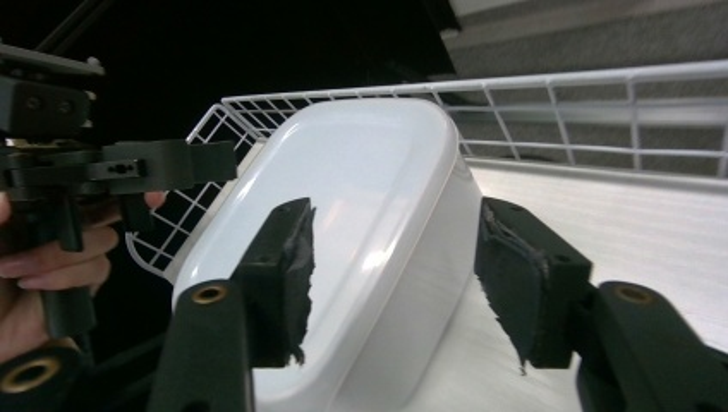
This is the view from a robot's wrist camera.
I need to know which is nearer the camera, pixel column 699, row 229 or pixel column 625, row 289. It's pixel column 625, row 289.
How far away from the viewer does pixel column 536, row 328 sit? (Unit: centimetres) Maybe 6.9 cm.
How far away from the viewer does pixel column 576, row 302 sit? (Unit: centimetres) The camera is 6.8 cm from pixel column 576, row 302.
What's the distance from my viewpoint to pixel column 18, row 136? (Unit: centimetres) Around 20.3 cm.
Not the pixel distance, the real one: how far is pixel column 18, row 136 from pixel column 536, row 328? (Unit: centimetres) approx 26.6 cm
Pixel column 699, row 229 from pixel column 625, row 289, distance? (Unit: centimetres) Estimated: 12.5 cm.
